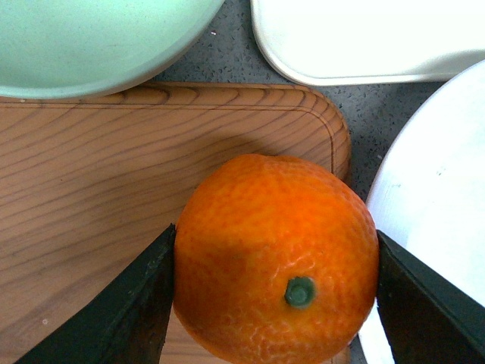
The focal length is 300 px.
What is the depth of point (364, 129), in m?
0.167
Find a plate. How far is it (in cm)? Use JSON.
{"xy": [427, 199], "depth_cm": 15.4}
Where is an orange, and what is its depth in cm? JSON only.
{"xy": [276, 248], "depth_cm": 7.7}
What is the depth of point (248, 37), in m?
0.155
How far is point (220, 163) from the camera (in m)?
0.146
